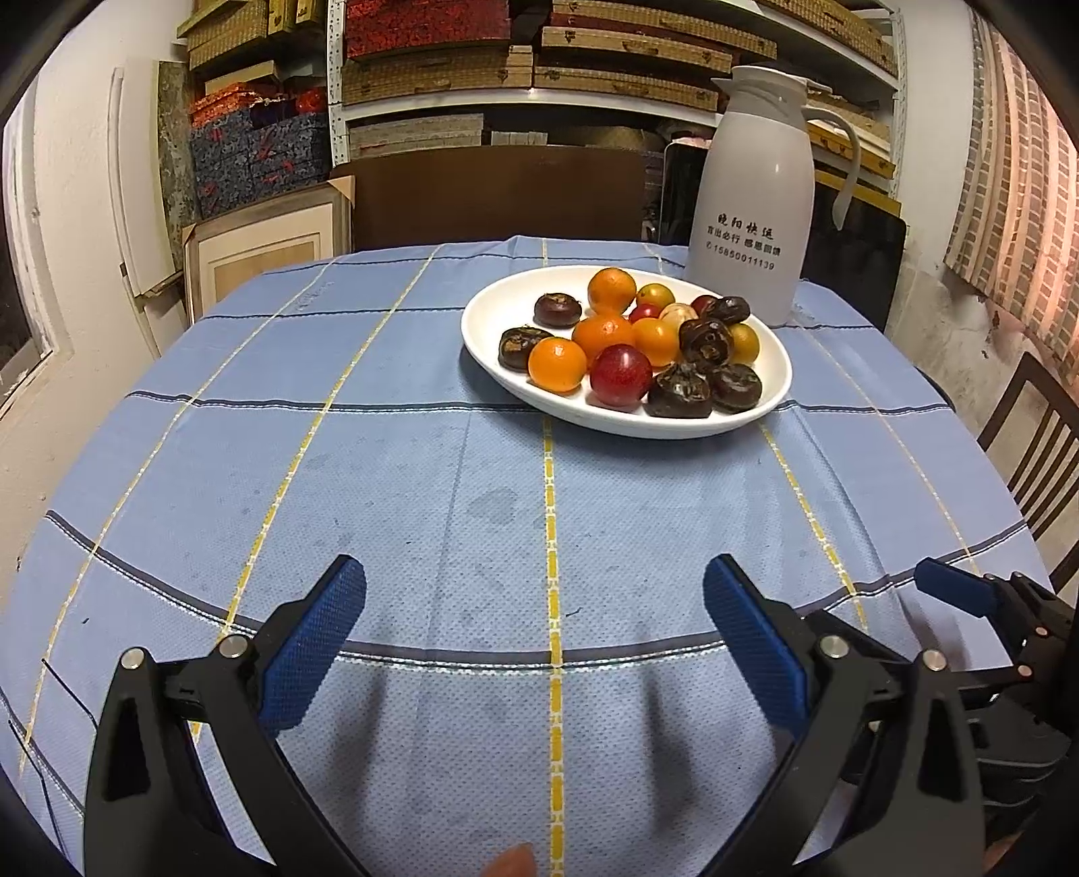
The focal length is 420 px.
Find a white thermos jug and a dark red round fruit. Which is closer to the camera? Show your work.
White thermos jug: pixel (754, 202), depth ≈ 32.1 cm
Dark red round fruit: pixel (620, 376), depth ≈ 24.0 cm
Comparison: 24.0 < 32.1
Closer to the camera: dark red round fruit
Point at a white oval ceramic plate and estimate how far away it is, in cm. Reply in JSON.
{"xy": [496, 309], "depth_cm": 33.7}
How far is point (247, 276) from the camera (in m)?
0.972
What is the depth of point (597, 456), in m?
0.241
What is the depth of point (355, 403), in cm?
27.6
